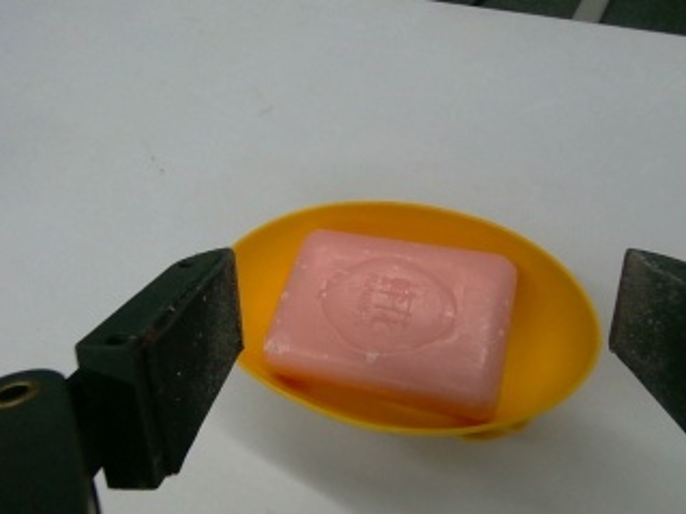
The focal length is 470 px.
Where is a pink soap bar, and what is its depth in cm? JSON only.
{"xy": [393, 315], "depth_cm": 14.5}
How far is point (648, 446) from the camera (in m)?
0.166
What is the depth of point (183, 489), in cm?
18.1
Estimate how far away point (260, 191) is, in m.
0.252
